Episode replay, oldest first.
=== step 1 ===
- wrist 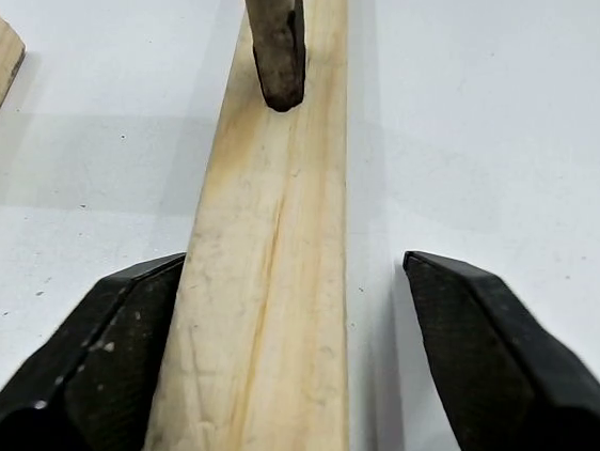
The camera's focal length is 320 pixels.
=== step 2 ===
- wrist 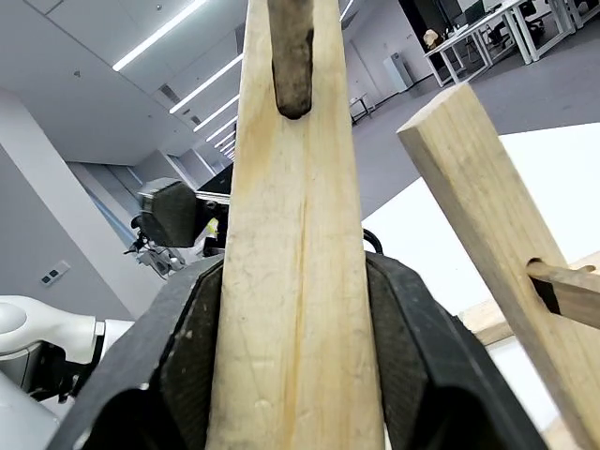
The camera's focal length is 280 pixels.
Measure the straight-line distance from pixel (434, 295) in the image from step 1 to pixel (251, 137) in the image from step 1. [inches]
Estimated: 2.6 in.

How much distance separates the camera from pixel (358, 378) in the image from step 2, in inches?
That's 2.8 in.

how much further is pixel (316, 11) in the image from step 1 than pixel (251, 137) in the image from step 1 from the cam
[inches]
0.9 in more distance.

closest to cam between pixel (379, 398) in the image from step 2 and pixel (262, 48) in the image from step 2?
The closer one is pixel (379, 398) in the image from step 2.

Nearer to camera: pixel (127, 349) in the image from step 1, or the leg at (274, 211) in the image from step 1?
Pixel (127, 349) in the image from step 1 is nearer the lens.

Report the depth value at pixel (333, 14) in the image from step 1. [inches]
Its depth is about 4.6 in.

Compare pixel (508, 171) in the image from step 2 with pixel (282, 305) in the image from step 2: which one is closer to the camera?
pixel (282, 305) in the image from step 2

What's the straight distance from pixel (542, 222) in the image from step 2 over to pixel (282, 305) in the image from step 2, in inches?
It comes to 4.3 in.

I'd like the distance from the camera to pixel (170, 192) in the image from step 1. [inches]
It's 4.7 in away.

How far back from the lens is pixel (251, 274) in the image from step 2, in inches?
The camera is 3.2 in from pixel (251, 274) in the image from step 2.

